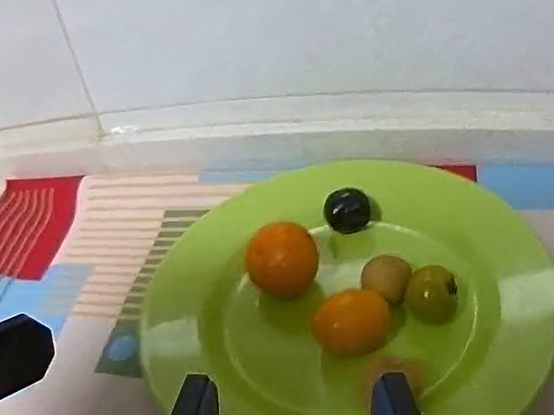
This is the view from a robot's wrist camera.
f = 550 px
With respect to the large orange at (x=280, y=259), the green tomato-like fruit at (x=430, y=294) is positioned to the right in the frame.
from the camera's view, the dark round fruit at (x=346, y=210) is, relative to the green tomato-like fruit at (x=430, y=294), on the left.
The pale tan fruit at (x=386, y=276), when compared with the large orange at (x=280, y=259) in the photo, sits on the right.
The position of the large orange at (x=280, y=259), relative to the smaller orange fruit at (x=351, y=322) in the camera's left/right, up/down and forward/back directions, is 33 millimetres to the left, 29 millimetres up and 31 millimetres forward.
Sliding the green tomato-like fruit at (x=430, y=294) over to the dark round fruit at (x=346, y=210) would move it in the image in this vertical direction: up.
